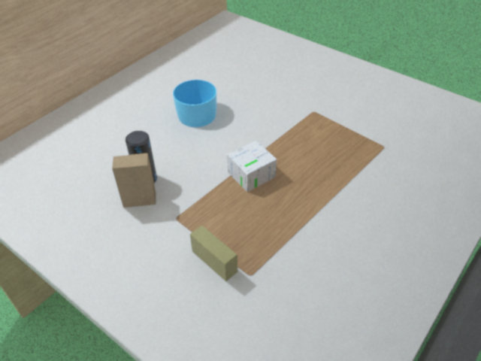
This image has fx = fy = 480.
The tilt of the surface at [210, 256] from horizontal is 89°.
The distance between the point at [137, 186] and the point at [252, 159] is 26 centimetres.
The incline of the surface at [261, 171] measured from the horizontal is 89°.
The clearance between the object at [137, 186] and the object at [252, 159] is 18 centimetres.
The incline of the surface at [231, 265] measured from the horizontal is 89°.
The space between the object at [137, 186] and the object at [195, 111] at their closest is 24 centimetres.
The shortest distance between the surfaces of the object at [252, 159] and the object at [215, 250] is 17 centimetres.
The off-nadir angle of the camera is 44°.
